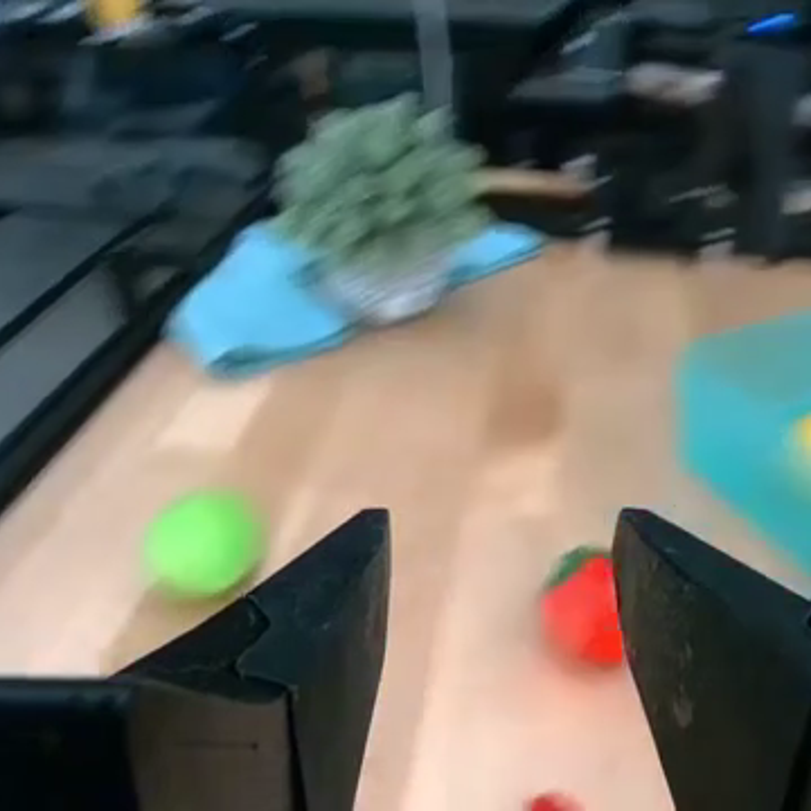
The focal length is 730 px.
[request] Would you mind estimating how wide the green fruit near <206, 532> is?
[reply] About 5.2 centimeters, judging by the image.
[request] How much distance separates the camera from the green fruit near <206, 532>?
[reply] 32.8 centimeters, roughly.
